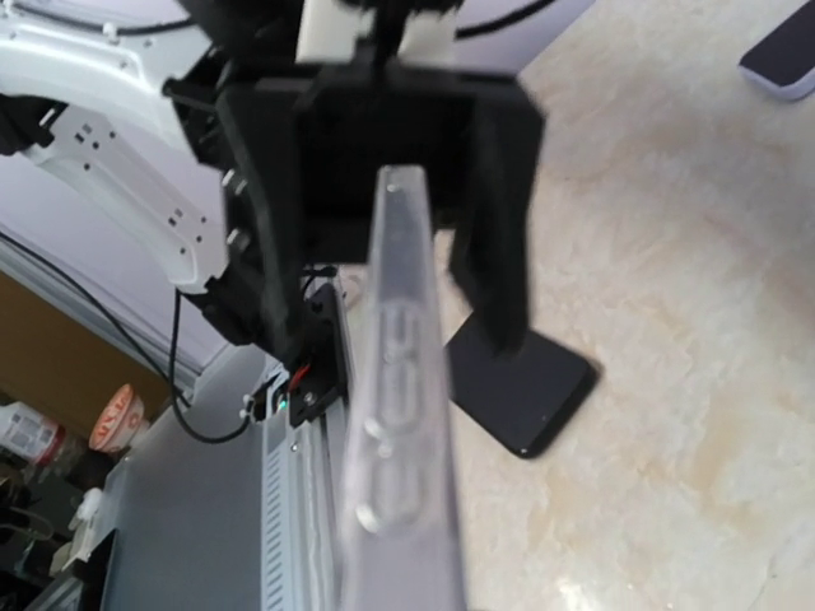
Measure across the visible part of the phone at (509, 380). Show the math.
Actual size: about 6.9 cm
Endpoints: (477, 421), (544, 338)
Size in pixels = sqrt((544 - 477)^2 + (421 - 338)^2) = 107 px
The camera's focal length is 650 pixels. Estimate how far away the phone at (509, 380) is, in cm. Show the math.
Distance = focal length * actual size / size in pixels = 650 * 6.9 / 107 = 41.9 cm
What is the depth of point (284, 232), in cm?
15.6
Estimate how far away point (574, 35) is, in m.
0.68
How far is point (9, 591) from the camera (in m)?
3.03
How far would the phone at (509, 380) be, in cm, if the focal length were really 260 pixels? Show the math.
Distance = focal length * actual size / size in pixels = 260 * 6.9 / 107 = 16.8 cm
